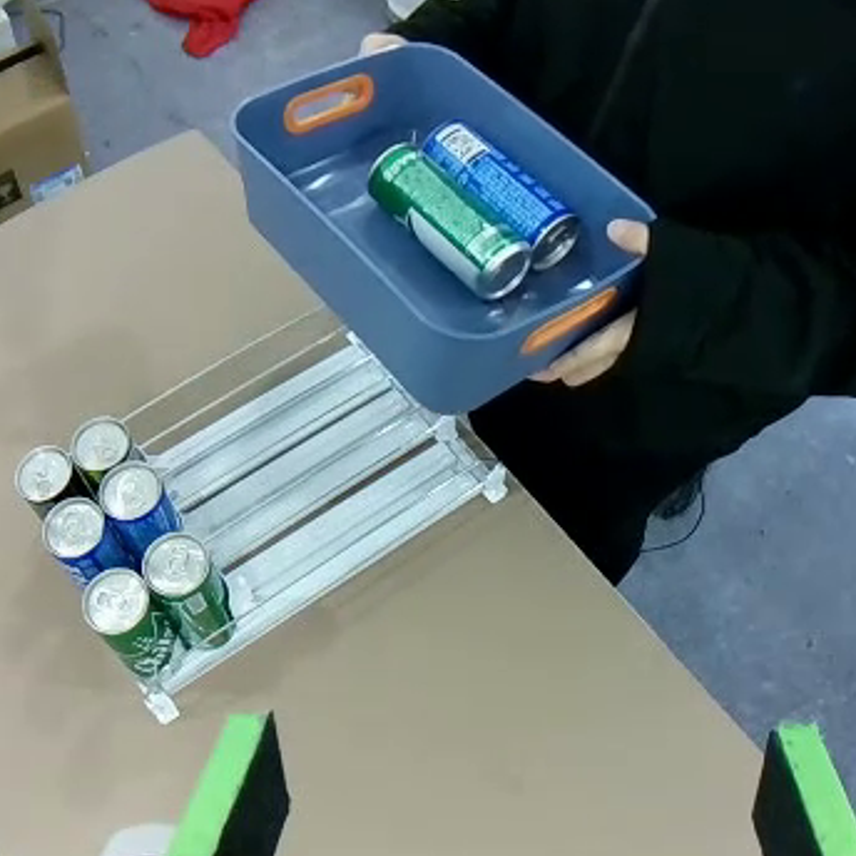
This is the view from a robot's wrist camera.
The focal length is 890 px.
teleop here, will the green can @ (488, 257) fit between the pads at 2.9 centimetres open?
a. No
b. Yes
a
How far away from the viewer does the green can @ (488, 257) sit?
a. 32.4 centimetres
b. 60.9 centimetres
b
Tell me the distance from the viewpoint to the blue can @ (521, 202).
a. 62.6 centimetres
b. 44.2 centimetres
a
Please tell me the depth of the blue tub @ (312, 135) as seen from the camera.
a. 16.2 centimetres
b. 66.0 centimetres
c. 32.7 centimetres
b
